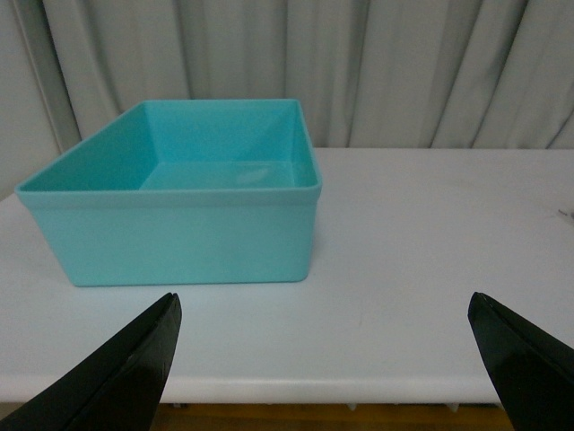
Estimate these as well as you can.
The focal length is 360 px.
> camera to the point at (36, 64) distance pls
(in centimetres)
54.2 centimetres.
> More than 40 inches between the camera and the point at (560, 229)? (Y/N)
N.
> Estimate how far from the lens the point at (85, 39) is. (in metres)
0.525 metres.
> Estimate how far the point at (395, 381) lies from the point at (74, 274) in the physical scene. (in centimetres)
29.9 centimetres.
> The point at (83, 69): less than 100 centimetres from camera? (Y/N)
Y.
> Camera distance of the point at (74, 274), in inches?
13.3 inches.
